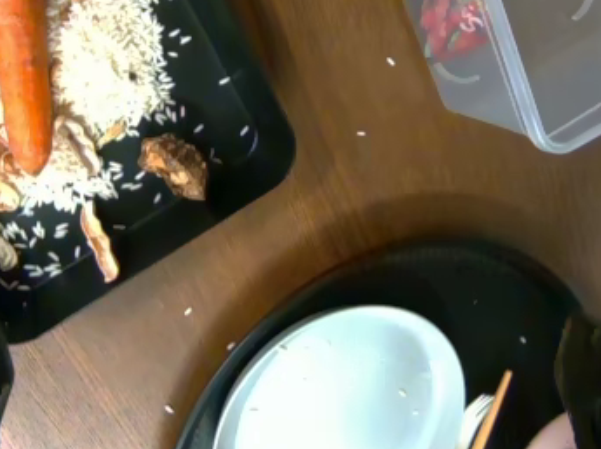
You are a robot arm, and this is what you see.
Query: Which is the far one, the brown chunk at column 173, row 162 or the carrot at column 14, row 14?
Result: The brown chunk.
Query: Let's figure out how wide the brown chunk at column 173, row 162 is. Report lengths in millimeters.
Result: 26 mm.
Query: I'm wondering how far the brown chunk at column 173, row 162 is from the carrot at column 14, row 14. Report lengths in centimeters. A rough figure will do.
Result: 11 cm.
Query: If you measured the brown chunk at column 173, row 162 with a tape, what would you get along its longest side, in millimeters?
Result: 42 mm.
